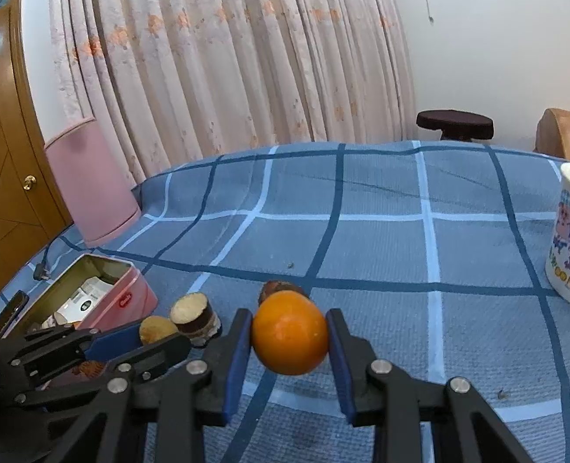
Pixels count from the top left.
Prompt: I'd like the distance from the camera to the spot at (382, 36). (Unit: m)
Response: approximately 1.588m

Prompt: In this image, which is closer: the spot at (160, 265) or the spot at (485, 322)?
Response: the spot at (485, 322)

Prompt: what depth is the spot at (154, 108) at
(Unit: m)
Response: approximately 0.956m

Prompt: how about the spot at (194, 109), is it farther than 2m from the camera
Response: no

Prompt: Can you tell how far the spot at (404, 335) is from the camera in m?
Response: approximately 0.155m

